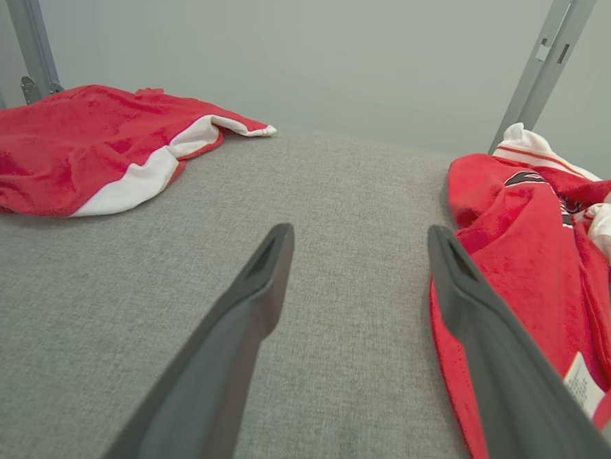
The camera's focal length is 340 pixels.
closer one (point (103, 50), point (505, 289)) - point (505, 289)
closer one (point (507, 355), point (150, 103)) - point (507, 355)
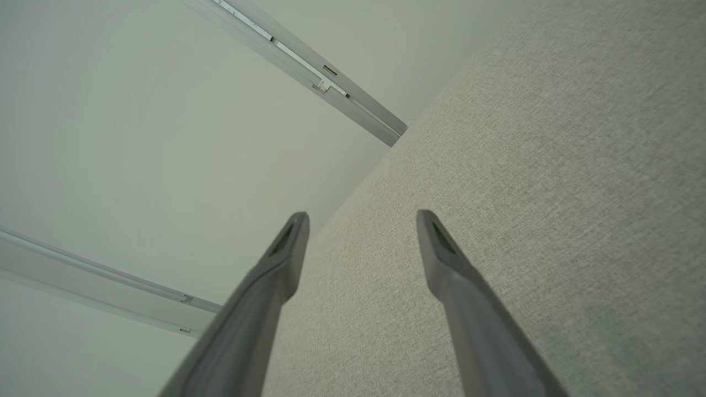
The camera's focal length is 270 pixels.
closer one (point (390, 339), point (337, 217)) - point (390, 339)
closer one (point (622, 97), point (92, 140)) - point (622, 97)
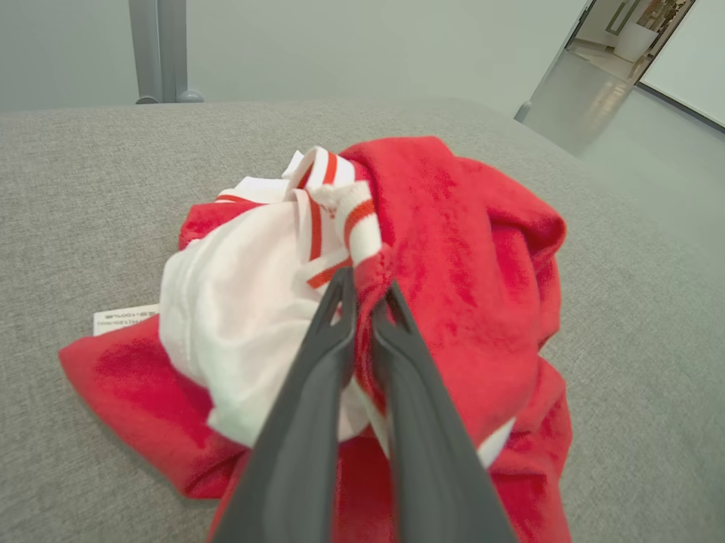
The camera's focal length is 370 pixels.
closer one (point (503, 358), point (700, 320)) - point (503, 358)
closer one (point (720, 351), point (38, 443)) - point (38, 443)
